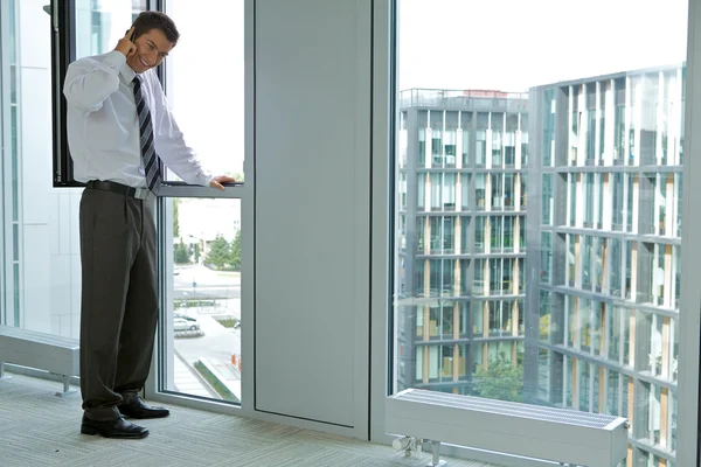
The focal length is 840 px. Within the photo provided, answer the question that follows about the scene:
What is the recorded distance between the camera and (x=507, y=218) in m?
2.68

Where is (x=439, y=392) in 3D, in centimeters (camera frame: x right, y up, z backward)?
(30, -53, -279)

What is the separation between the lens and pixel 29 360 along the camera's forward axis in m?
3.65

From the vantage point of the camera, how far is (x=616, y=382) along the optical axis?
8.22 ft

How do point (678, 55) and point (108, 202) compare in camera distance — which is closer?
point (678, 55)

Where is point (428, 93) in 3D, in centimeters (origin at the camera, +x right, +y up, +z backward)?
(26, 47, -280)

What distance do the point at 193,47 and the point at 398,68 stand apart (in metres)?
0.92

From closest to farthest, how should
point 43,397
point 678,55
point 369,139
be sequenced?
1. point 678,55
2. point 369,139
3. point 43,397

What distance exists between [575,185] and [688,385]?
0.66m

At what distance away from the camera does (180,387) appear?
344cm

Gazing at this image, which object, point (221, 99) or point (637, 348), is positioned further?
point (221, 99)

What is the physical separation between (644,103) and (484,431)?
1.07 metres

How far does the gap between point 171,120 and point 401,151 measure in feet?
3.12

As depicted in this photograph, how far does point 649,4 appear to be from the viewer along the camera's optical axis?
2.38 m

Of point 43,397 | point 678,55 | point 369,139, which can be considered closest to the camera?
point 678,55

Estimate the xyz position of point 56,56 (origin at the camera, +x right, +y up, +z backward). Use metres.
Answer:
(-1.19, 0.72, -3.40)

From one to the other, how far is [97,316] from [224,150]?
798 millimetres

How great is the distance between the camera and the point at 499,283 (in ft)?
8.91

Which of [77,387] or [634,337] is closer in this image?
[634,337]

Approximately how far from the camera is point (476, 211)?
9.00 feet

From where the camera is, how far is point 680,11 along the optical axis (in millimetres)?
2336

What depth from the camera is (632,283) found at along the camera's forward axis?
246cm

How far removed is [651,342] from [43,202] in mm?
2797
